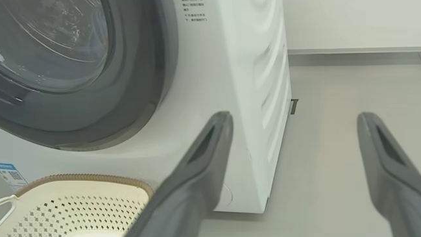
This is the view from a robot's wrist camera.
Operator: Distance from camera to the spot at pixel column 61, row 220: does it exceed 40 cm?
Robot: yes
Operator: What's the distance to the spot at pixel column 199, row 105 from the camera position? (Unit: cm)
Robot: 50.8 cm
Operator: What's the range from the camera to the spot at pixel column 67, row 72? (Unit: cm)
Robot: 59.9 cm
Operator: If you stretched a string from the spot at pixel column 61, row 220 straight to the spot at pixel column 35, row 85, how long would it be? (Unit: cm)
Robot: 28.3 cm
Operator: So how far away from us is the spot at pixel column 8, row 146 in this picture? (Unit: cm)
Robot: 72.0 cm
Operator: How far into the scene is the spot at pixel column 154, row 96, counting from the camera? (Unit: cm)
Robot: 47.0 cm
